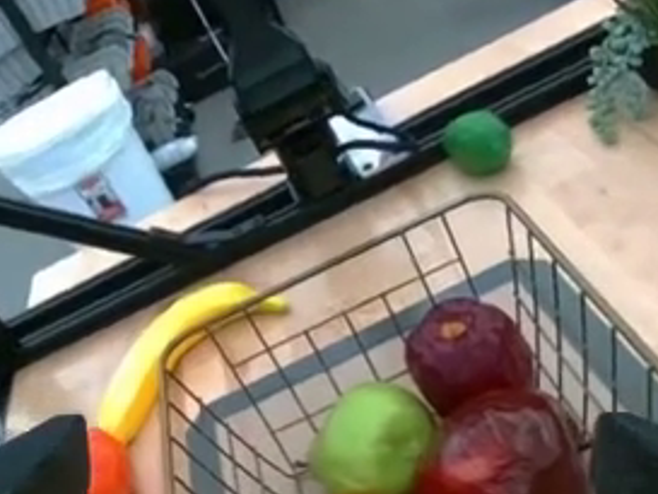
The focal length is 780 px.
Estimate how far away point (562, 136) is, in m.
0.666
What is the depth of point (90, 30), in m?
2.778
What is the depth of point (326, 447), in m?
0.435
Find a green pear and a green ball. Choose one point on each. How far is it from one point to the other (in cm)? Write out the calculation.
Green pear: pixel (374, 439), depth ~ 42.2 cm
Green ball: pixel (478, 138), depth ~ 65.3 cm
Gap across the image ~ 24.6 cm
Depth gap = 65.3 - 42.2 = 23.1 cm
Total distance = sqrt(gap across the image**2 + depth gap**2) = sqrt(24.6**2 + 23.1**2) = 33.7 cm
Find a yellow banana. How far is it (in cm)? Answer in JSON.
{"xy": [128, 398], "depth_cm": 61.3}
